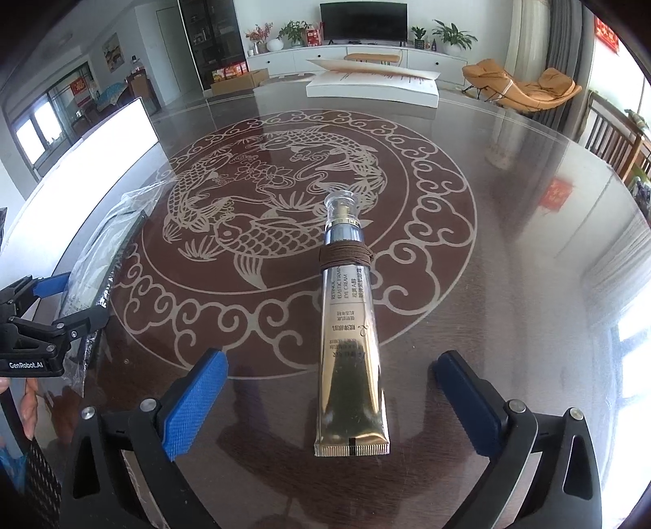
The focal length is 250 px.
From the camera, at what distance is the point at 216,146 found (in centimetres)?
26.2

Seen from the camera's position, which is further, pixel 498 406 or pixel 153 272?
pixel 153 272

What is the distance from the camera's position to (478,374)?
4.19 inches

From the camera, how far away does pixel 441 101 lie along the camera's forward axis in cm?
30.6

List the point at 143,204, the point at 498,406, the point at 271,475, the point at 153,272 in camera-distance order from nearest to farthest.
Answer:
the point at 498,406 < the point at 271,475 < the point at 153,272 < the point at 143,204

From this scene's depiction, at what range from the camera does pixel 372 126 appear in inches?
9.72

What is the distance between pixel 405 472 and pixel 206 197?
249 mm

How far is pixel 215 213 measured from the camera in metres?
0.187

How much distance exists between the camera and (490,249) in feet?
0.479

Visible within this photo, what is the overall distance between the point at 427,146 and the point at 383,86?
0.167m

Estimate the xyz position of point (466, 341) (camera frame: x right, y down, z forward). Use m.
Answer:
(0.073, 0.033, 0.117)

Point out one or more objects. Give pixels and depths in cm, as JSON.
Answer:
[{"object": "white flat box", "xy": [374, 90], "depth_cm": 29.4}, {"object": "gold eye-cream tube", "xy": [350, 338], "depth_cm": 9.8}]

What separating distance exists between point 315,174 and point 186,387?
0.184 metres

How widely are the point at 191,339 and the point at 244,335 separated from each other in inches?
1.42

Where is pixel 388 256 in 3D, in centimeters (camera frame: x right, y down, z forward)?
(3.6, -1.4, 14.9)

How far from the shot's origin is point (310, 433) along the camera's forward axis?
0.332ft

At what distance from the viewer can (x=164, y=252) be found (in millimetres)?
171

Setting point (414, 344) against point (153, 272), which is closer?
point (414, 344)
